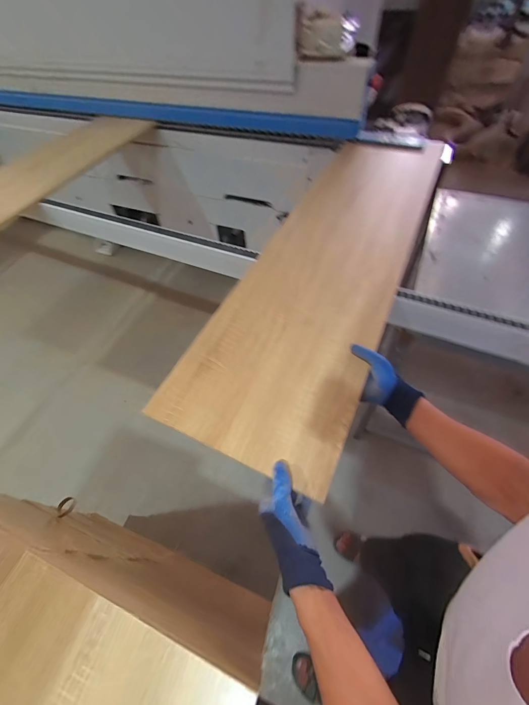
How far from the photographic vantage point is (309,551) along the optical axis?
40.4cm

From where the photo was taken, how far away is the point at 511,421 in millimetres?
1376

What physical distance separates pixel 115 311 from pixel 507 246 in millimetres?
2037

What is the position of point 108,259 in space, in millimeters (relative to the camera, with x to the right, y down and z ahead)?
(-1239, -734, 2343)

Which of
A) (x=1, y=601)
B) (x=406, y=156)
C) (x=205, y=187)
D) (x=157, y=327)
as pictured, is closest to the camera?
(x=1, y=601)

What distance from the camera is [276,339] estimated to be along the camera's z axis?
0.653 metres

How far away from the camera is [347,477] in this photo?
1.255m

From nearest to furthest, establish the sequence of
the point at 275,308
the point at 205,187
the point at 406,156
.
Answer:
the point at 275,308, the point at 406,156, the point at 205,187

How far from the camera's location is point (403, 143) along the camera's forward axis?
1078mm

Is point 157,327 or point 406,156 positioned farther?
point 157,327

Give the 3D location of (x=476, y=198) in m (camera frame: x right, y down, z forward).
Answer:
(0.757, -0.549, 1.057)

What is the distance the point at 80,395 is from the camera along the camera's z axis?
4.889ft

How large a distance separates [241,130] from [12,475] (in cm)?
178.0

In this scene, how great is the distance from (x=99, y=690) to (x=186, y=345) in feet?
5.716

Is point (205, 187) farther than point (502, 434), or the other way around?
point (205, 187)

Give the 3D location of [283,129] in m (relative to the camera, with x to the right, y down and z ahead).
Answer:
(0.080, -0.915, 1.211)

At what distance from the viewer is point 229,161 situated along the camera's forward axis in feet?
4.803

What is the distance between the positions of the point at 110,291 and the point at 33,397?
2.567 feet

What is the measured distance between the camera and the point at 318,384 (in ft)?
1.913

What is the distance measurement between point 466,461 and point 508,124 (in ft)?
8.546

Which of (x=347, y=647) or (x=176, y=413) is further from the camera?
(x=176, y=413)

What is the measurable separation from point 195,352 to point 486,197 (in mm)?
1168

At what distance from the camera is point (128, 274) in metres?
2.027
